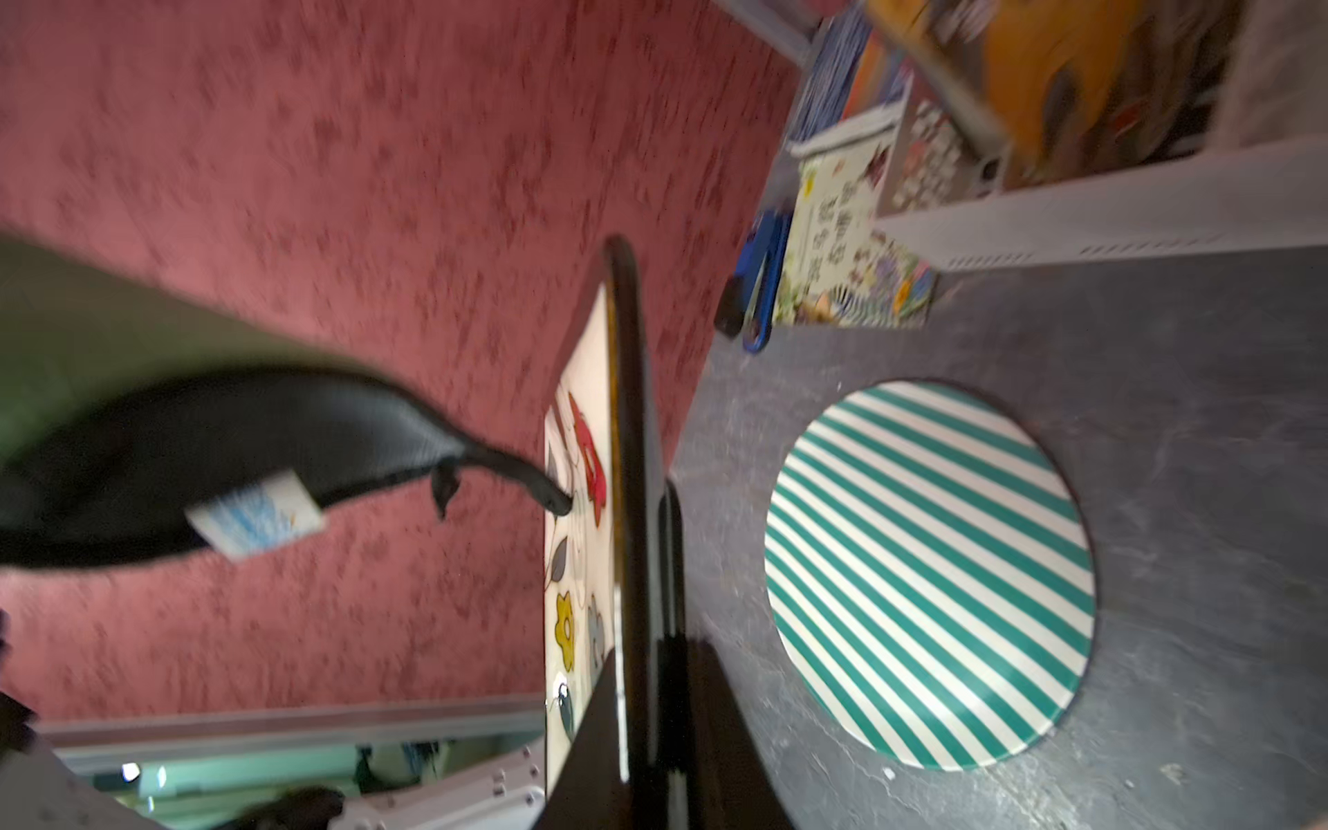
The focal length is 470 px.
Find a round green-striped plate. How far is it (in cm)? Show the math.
Position in the image: (929, 563)
Edge pixels: (780, 635), (1078, 516)
Size in pixels = √((1078 − 780)² + (635 − 516)²) = 321 px
Real size ≈ 24.9 cm
Distance = focal length × real size ÷ size in pixels = 470 × 24.9 ÷ 321 = 36.5 cm
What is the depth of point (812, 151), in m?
0.515
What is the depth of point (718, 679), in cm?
8.1
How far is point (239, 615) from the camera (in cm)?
57.3
